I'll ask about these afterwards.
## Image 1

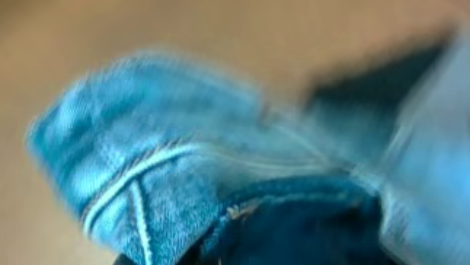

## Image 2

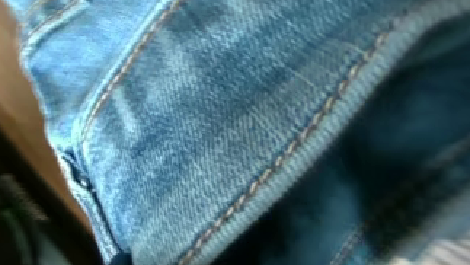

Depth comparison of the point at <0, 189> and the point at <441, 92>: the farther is the point at <0, 189>.
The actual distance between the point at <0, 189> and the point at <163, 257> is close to 25 cm.
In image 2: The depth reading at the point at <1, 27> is 29 cm.
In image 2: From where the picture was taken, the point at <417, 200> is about 13 cm away.
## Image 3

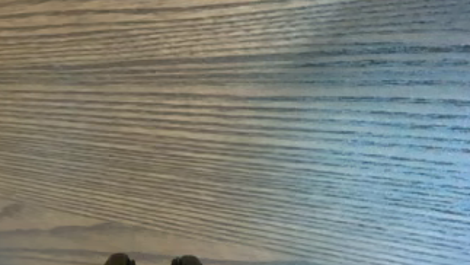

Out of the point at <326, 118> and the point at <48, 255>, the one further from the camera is the point at <48, 255>.
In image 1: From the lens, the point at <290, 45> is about 51 cm away.
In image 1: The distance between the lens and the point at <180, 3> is 53 cm.
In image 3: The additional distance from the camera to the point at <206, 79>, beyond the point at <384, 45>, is 3 cm.
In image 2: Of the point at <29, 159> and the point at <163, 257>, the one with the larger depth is the point at <29, 159>.
